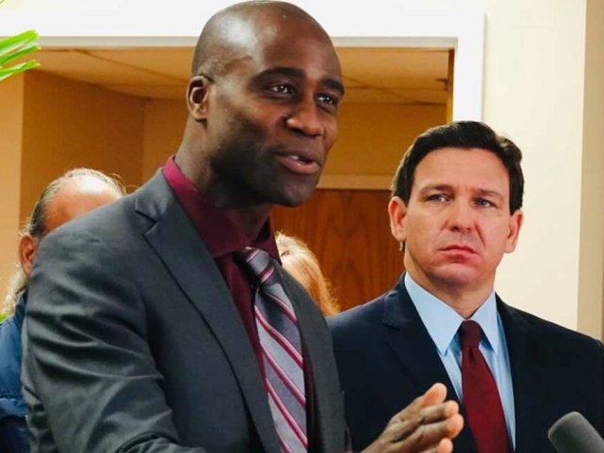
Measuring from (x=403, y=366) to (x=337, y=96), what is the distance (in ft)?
5.67

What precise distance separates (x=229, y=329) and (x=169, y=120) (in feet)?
39.1

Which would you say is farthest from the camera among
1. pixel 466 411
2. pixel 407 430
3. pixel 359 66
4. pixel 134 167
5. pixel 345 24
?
pixel 134 167

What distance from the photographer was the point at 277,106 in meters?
2.47

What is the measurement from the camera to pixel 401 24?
6718mm

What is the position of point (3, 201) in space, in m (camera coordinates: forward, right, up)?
(11.53, -1.35, 0.11)

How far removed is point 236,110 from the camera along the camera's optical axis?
250 cm

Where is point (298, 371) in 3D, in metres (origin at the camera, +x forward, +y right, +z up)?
(2.63, 0.00, -0.15)

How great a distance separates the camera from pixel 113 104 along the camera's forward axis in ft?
45.3

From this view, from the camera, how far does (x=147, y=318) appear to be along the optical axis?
7.98ft

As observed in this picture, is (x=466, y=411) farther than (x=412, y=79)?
No

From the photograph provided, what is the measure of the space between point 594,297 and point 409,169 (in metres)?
2.34

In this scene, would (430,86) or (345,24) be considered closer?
(345,24)

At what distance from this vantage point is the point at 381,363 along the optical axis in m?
4.27

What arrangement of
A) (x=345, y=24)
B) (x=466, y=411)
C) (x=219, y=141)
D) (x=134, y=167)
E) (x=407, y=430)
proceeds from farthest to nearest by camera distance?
1. (x=134, y=167)
2. (x=345, y=24)
3. (x=466, y=411)
4. (x=219, y=141)
5. (x=407, y=430)

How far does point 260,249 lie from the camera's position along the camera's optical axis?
2.69 meters

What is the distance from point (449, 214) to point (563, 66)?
2.42 meters

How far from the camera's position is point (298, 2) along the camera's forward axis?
6830 mm

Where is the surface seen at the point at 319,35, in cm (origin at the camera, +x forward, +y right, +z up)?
(256, 2, 19)

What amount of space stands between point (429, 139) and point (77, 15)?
259 centimetres

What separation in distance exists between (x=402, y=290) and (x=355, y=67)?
251 inches

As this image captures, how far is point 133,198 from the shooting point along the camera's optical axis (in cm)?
261

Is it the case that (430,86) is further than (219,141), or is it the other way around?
(430,86)
